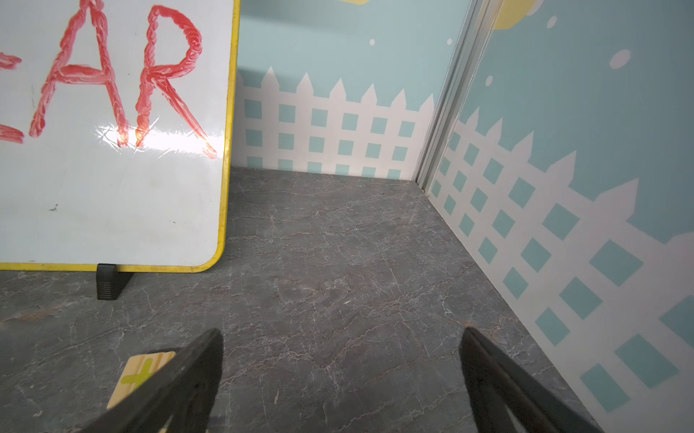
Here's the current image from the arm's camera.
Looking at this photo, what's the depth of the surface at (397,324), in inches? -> 9.7 inches from the camera.
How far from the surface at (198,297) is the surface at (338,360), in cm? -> I get 14.3 centimetres.
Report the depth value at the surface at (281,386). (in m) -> 0.187 metres.
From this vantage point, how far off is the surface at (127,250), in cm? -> Depth: 22.0 centimetres.
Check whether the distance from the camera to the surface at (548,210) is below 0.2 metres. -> no
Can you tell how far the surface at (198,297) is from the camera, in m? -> The camera is 0.232 metres from the surface at (198,297).
